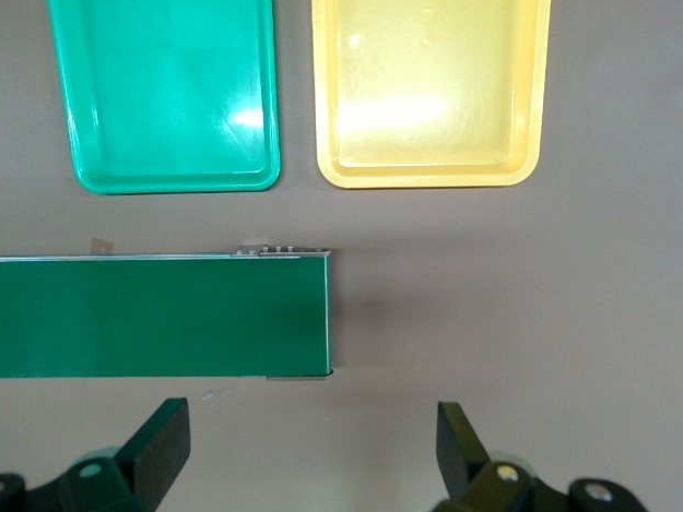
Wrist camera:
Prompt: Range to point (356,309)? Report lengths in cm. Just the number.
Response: 57.3

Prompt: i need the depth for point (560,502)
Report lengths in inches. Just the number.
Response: 3.9

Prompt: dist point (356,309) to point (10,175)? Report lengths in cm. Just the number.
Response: 48.1

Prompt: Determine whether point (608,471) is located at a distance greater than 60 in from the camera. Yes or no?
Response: no

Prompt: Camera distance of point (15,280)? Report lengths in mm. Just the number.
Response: 497

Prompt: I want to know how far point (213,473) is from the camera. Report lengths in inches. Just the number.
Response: 24.9

